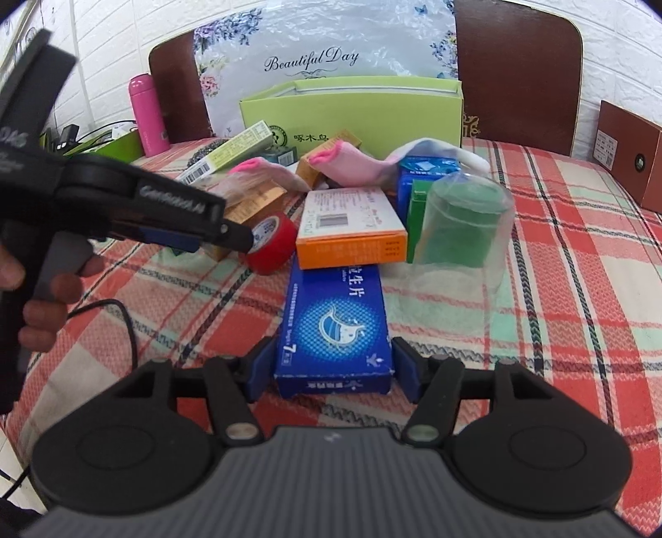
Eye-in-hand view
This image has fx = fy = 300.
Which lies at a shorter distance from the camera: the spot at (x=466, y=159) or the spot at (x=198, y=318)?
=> the spot at (x=198, y=318)
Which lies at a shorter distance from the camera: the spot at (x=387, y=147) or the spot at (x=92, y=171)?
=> the spot at (x=92, y=171)
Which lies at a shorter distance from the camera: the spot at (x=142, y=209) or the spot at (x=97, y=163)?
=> the spot at (x=97, y=163)
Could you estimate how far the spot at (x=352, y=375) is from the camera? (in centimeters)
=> ~11.5 centimetres
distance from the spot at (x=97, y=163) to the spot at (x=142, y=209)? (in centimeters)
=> ~3.1 centimetres
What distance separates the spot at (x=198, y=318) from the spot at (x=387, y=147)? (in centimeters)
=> ~26.9 centimetres
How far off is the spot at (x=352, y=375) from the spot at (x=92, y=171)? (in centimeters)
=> ~13.7 centimetres
